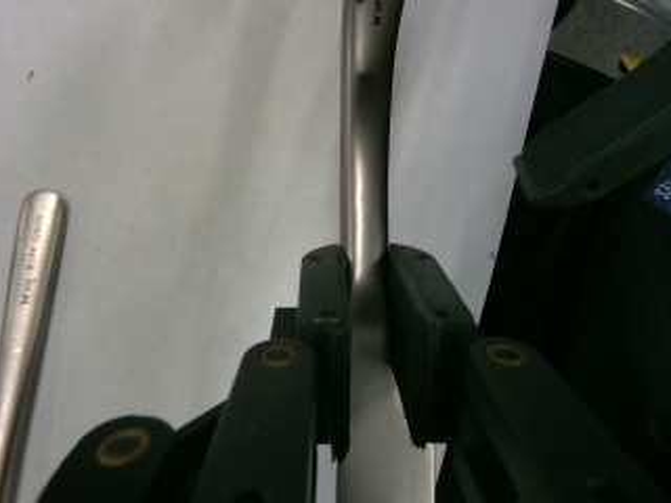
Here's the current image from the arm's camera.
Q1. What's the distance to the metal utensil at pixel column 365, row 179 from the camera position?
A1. roughly 4 in

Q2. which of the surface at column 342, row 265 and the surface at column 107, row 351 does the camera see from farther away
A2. the surface at column 107, row 351

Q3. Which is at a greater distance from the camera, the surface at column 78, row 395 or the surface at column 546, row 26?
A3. the surface at column 546, row 26

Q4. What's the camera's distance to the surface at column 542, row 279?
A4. roughly 9 in

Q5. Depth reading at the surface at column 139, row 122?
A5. roughly 6 in

